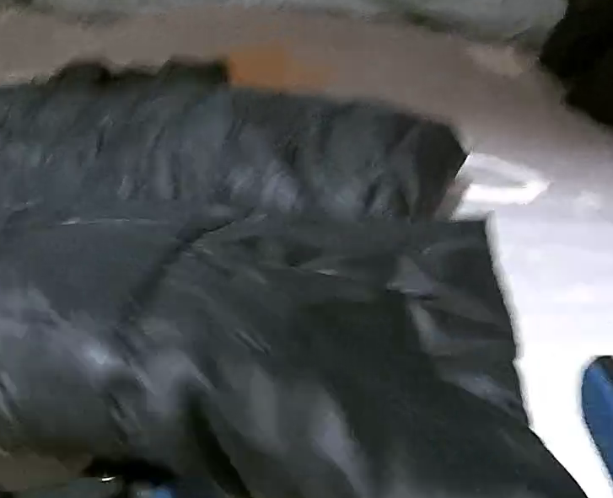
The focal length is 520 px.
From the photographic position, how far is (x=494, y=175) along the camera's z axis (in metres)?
0.373

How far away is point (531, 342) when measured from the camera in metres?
0.239

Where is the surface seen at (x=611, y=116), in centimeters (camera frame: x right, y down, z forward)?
(31.3, -13.8, 46.1)

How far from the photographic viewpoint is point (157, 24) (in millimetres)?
660

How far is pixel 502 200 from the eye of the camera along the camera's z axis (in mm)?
342

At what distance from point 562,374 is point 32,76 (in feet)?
1.972

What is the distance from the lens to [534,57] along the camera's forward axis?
670 millimetres

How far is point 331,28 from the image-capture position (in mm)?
684

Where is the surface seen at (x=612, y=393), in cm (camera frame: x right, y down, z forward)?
(5.6, 2.8, 8.3)

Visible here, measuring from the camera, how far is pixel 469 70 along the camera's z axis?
1.931ft

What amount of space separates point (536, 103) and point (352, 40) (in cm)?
26.1

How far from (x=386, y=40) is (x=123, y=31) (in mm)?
364

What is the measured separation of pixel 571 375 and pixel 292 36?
555mm

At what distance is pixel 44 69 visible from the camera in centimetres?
54.3

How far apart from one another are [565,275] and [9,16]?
890 millimetres

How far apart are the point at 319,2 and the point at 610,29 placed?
457 millimetres

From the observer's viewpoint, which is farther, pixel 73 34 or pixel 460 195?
pixel 73 34

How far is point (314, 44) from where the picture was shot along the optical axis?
2.043 feet

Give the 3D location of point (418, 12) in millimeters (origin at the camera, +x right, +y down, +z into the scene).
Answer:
(158, -358, 716)
